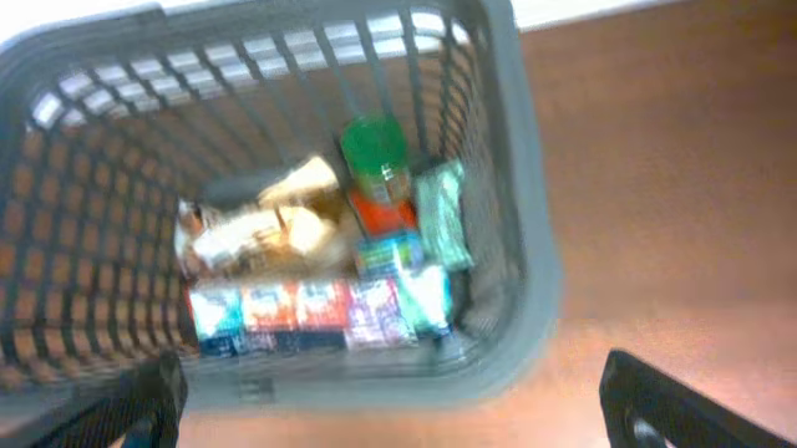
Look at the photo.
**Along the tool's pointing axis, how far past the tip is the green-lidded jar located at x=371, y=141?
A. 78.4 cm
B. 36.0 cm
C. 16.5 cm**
B

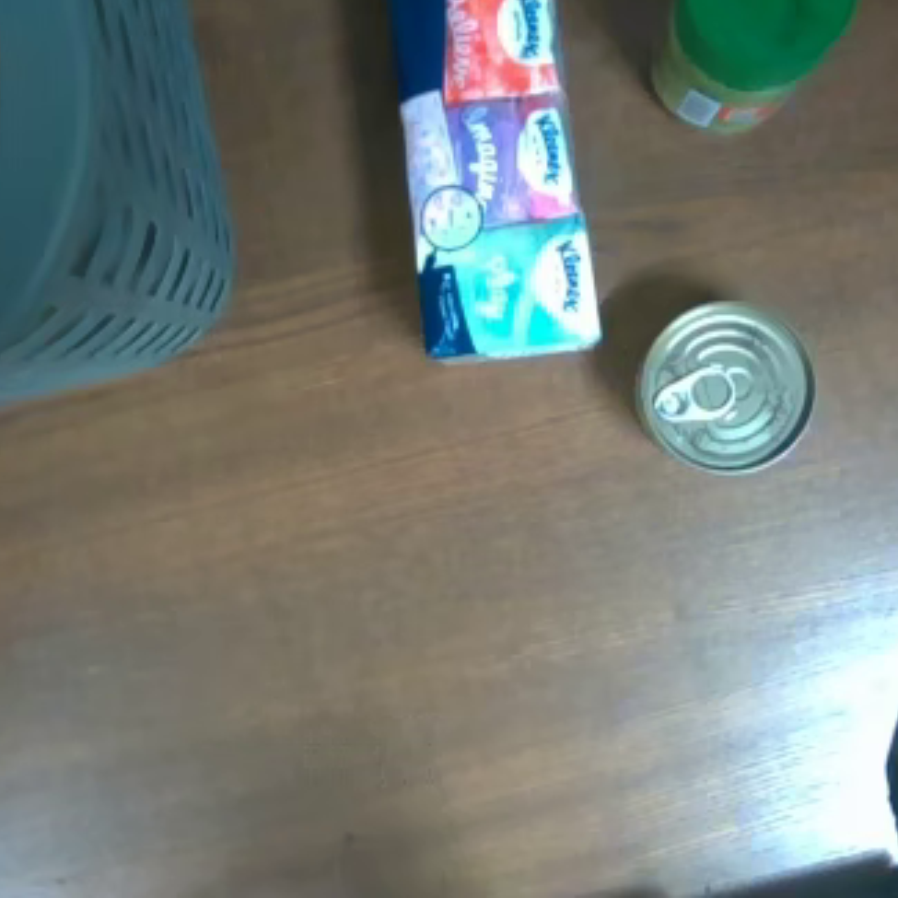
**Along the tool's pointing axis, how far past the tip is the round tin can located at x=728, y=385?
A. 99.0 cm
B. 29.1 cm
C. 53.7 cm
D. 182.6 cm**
B

